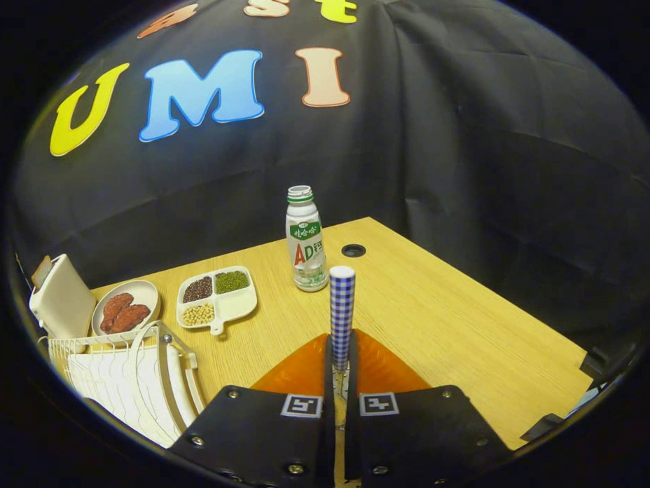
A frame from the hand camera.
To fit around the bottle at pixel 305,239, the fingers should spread 5.3 cm.
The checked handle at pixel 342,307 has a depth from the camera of 10.4 cm.
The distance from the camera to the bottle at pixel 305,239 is 33.9 cm.
